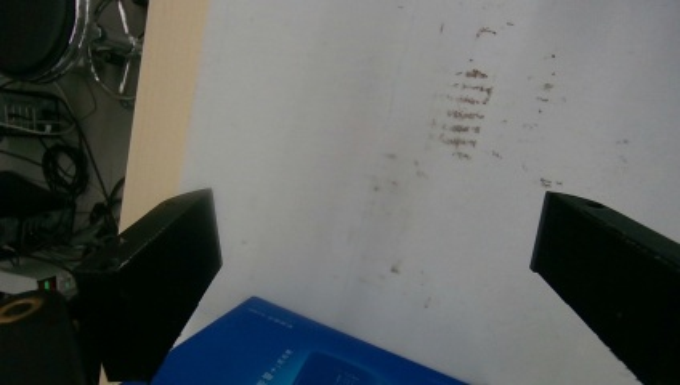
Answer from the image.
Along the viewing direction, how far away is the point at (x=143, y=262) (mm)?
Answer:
That's 67 mm.
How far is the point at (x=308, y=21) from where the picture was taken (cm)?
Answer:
Around 31.7 cm.
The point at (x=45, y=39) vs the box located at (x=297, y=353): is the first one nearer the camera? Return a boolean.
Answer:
False
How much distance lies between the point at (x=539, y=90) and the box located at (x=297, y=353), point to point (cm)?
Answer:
Around 28.6 cm, point to point.
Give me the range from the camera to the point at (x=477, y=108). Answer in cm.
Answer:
28.4 cm.
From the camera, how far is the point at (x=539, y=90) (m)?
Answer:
Somewhere near 0.270 m.
